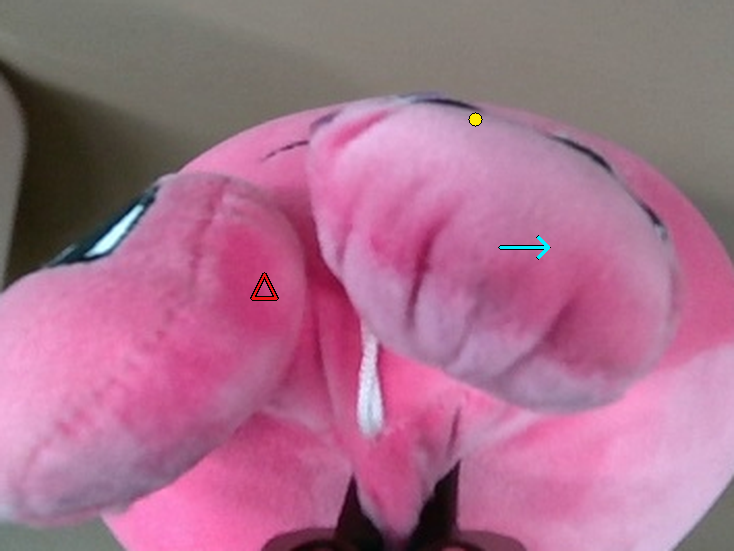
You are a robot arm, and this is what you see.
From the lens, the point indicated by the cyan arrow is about 12 centimetres away.
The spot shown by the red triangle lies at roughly 13 centimetres from the camera.
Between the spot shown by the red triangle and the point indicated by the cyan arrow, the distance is 5 centimetres.
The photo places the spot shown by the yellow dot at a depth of 14 centimetres.
